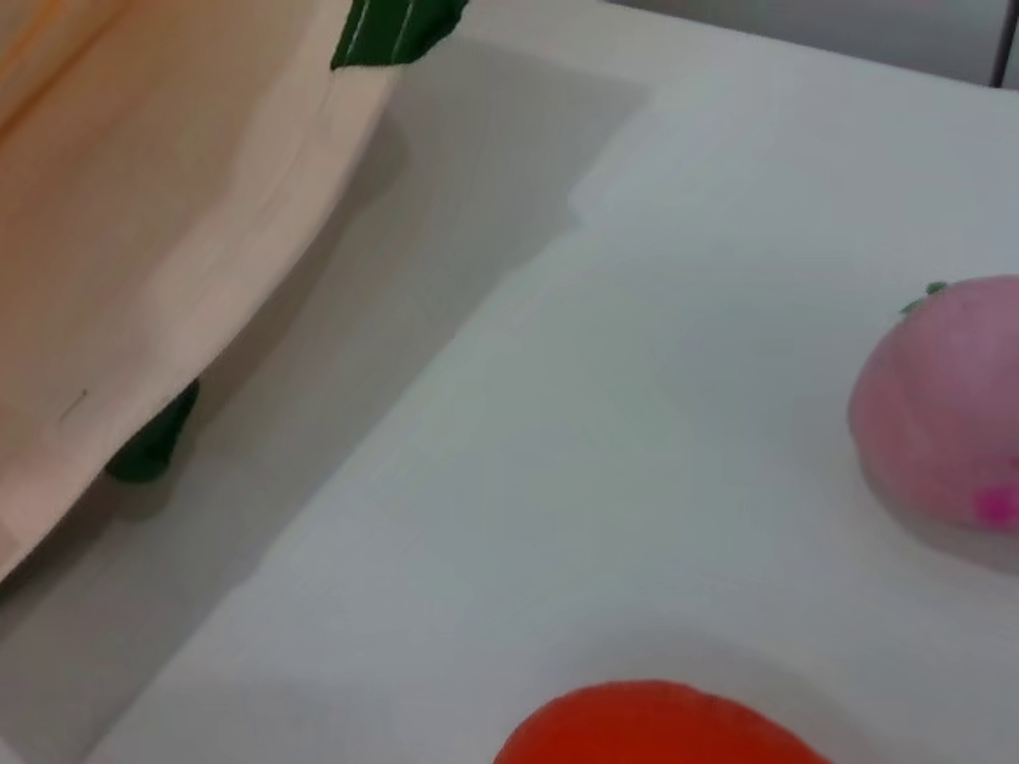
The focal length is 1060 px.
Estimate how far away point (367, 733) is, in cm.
28.2
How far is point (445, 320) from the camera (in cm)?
36.0
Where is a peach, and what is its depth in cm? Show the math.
Location: (947, 420)
Edges: (933, 293), (933, 517)
Apparent size = 517 - 293 = 224 px
True size ≈ 5.7 cm
Distance from the camera = focal length × true size / apparent size = 1060 × 5.7 / 224 = 27.0 cm
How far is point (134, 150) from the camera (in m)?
0.38
